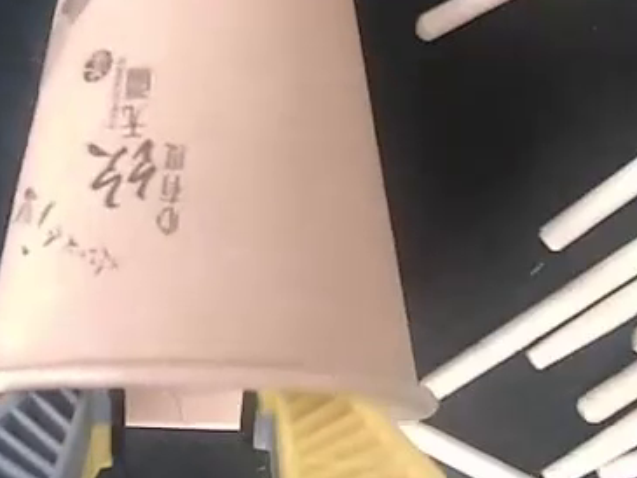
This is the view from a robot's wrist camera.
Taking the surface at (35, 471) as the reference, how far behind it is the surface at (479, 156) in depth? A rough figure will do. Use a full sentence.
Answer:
Taking the surface at (35, 471) as the reference, the surface at (479, 156) is farther away by 3 in.
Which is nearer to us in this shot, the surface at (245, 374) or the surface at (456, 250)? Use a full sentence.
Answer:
Between the surface at (245, 374) and the surface at (456, 250), the lens is nearest to the surface at (245, 374).
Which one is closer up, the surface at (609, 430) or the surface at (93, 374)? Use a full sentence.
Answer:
From the camera's viewpoint, the closer of the surface at (609, 430) and the surface at (93, 374) is the surface at (93, 374).
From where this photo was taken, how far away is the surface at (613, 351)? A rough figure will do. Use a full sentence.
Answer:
In camera coordinates, the surface at (613, 351) has a depth of 7 in.
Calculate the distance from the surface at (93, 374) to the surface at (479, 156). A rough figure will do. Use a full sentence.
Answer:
The surface at (93, 374) and the surface at (479, 156) are 4 in apart.
